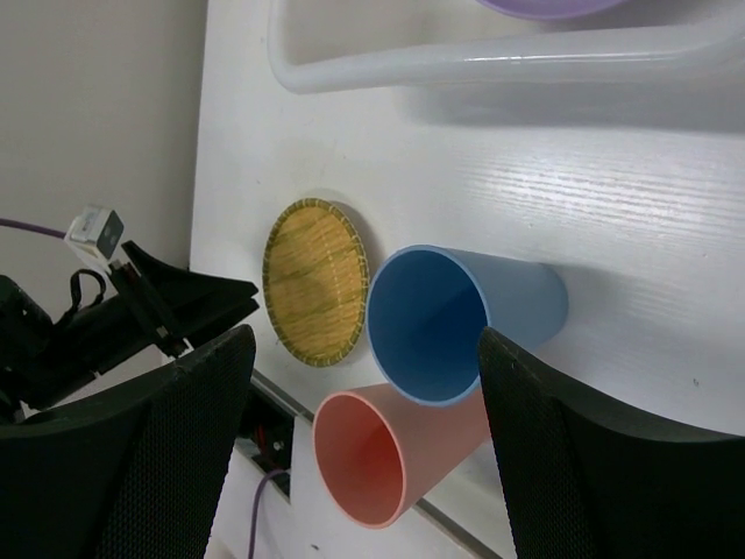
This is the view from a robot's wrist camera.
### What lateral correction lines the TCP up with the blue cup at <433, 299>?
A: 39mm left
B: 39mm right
B: 39mm right

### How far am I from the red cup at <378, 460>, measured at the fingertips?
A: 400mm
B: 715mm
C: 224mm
C: 224mm

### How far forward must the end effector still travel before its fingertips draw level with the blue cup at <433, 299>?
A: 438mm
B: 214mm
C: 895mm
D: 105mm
D: 105mm

